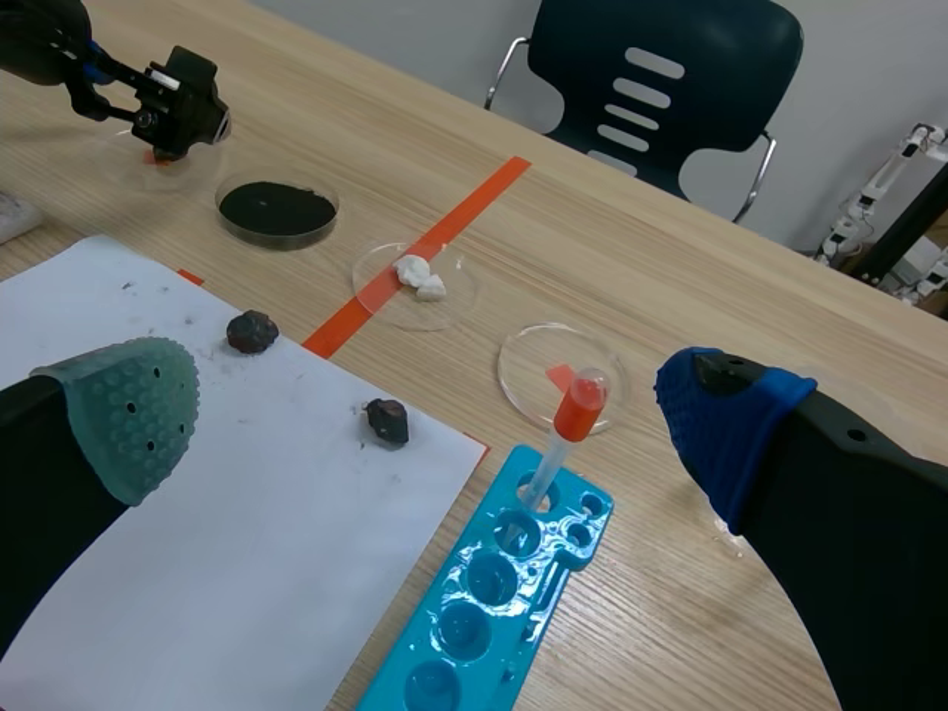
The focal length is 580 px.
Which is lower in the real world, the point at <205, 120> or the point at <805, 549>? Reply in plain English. It's the point at <205, 120>.
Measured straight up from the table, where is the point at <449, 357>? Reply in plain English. It's 0.0 cm up.
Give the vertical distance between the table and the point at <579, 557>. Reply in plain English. It's 3.3 cm up.
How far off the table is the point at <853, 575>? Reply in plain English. It's 22.4 cm up.
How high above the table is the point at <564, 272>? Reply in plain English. Its height is 0.0 cm.
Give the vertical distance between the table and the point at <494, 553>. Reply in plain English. It's 2.4 cm up.
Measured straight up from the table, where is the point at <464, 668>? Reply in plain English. Its height is 3.0 cm.
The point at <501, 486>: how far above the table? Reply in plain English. It's 2.7 cm up.
